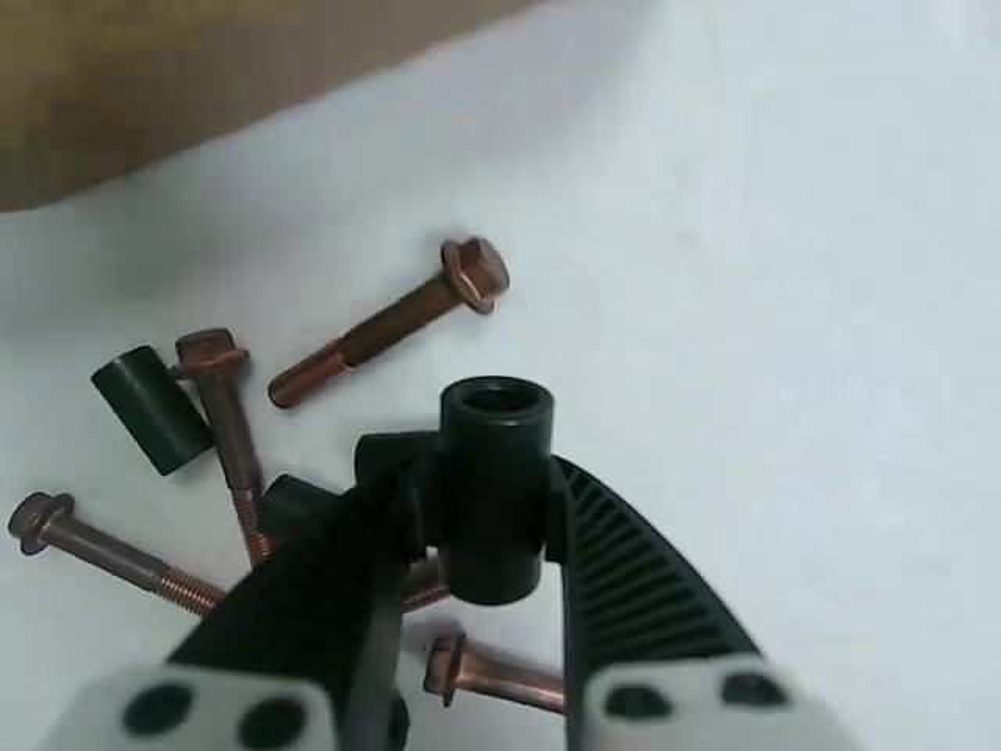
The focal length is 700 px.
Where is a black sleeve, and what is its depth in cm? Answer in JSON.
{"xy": [498, 471], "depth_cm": 12.5}
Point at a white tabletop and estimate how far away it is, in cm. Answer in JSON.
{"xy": [814, 235], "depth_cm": 16.2}
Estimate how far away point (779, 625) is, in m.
0.19
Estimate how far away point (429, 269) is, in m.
0.17
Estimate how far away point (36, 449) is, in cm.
20.2
